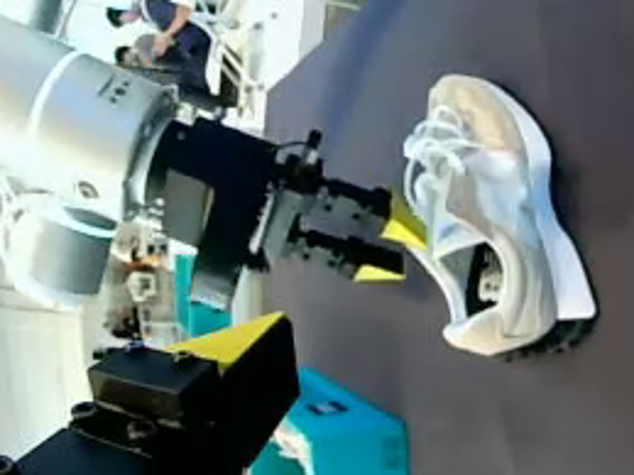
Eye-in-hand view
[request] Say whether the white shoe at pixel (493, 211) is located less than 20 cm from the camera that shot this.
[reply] no
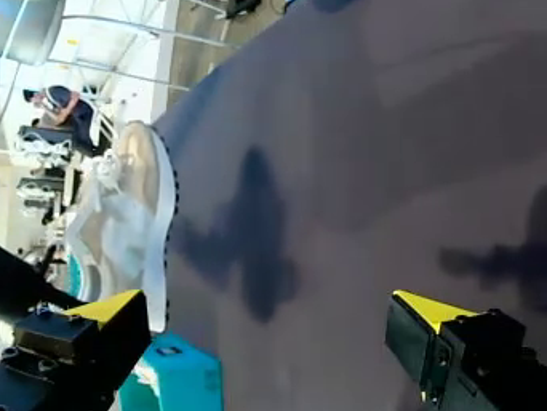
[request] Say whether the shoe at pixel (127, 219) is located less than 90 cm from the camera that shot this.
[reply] yes
